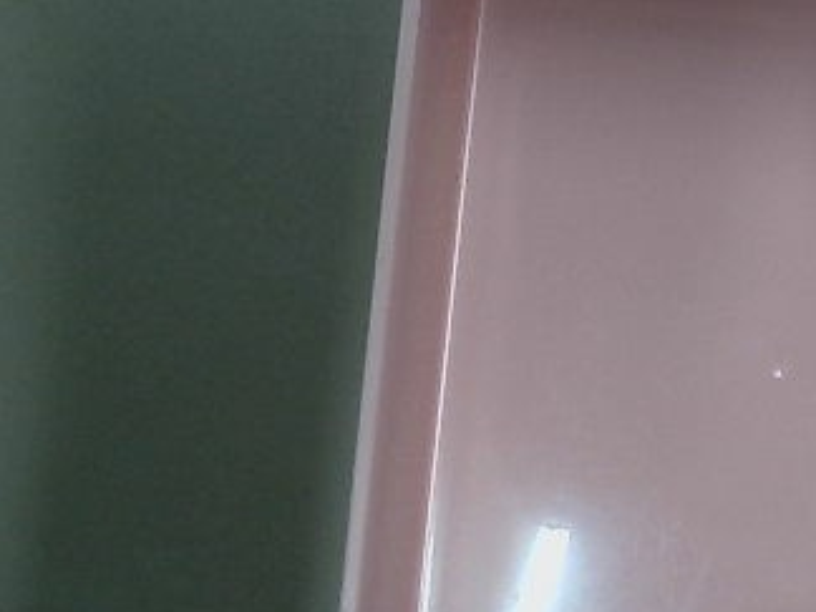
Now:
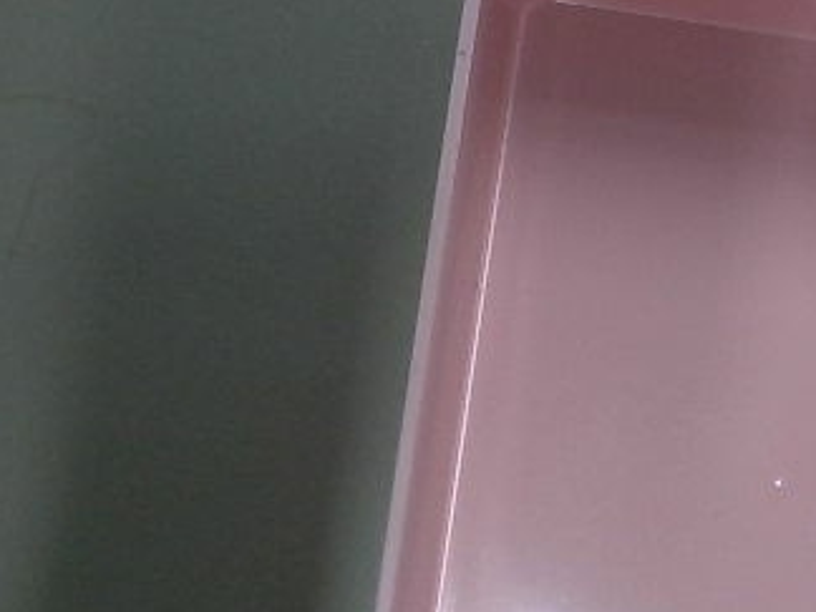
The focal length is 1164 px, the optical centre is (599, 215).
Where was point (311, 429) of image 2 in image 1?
[291, 332]
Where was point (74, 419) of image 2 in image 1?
[46, 329]
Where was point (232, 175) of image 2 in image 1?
[196, 70]
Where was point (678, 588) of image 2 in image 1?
[677, 483]
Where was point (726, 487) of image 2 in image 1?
[724, 380]
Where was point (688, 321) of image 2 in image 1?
[681, 209]
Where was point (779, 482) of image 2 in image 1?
[779, 373]
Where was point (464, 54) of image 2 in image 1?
out of view
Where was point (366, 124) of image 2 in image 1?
[334, 12]
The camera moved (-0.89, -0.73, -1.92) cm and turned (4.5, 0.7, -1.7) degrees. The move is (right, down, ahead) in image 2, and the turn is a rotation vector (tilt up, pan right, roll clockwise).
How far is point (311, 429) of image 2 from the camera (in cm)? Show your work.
In image 1: (291, 332)
Lens distortion: small
Without the rotation = (291, 332) rotated by (-4.5, -0.7, 1.7) degrees = (268, 416)
Parallax in x = 268 - 311 = -43 px
Pixels from centre = 268 - 599 = -331 px
Depth = (focal length * move right - pixels from centre * move ahead) / parallax = (1164 * (-0.89) - (-331) * (-1.92)) / (-43) = (-1035.96 - 635.52) / (-43) = -1671.48 / (-43) = 38.9 cm
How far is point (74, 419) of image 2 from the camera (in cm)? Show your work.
In image 1: (46, 329)
Lens distortion: small
Without the rotation = (46, 329) rotated by (-4.5, -0.7, 1.7) degrees = (18, 406)
Parallax in x = 18 - 74 = -56 px
Pixels from centre = 18 - 599 = -581 px
Depth = (focal length * move right - pixels from centre * move ahead) / parallax = (1164 * (-0.89) - (-581) * (-1.92)) / (-56) = (-1035.96 - 1115.52) / (-56) = -2151.48 / (-56) = 38.4 cm
